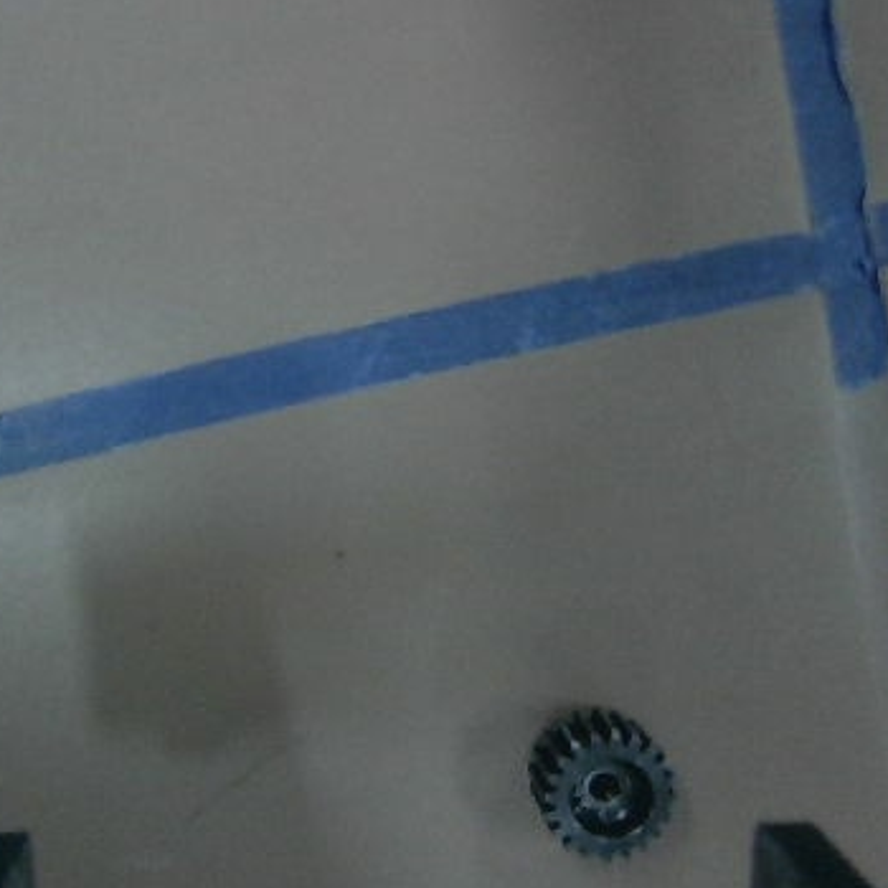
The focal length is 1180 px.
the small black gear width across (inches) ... 0.8
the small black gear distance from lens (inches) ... 7.5
